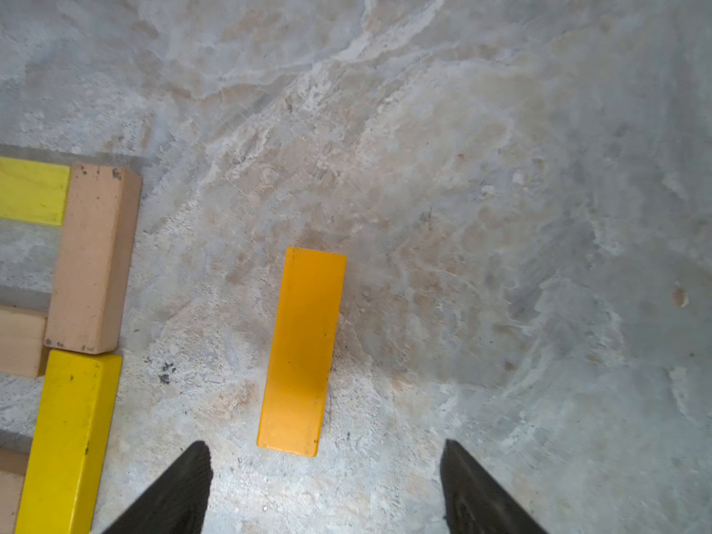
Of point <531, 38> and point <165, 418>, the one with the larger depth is point <531, 38>.
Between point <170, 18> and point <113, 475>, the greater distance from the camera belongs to point <170, 18>.
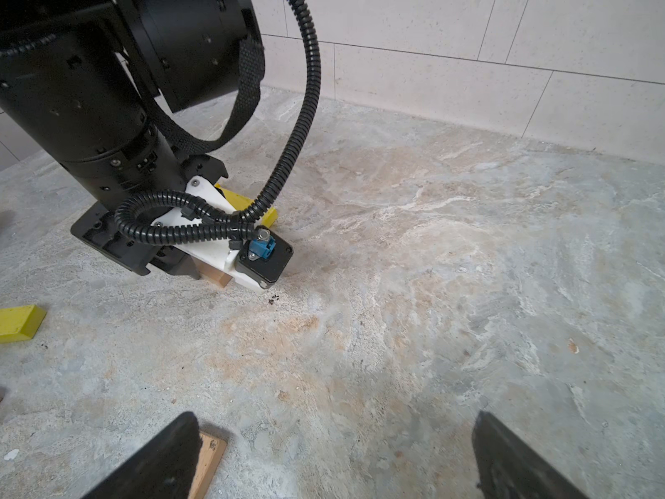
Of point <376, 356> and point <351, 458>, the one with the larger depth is point <376, 356>.
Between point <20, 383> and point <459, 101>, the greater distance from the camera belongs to point <459, 101>.
